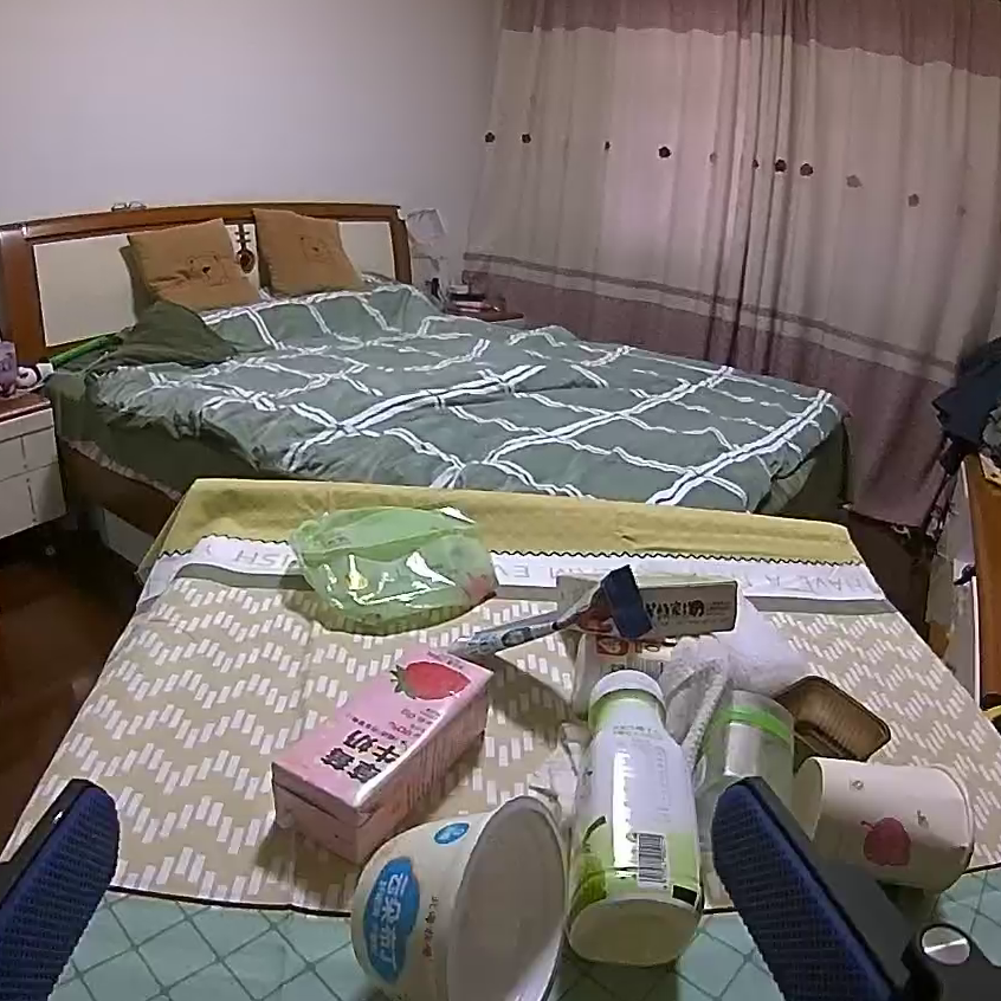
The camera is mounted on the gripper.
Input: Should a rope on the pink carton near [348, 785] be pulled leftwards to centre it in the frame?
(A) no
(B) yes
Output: (A) no
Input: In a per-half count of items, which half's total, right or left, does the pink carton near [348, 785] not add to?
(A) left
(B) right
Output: (B) right
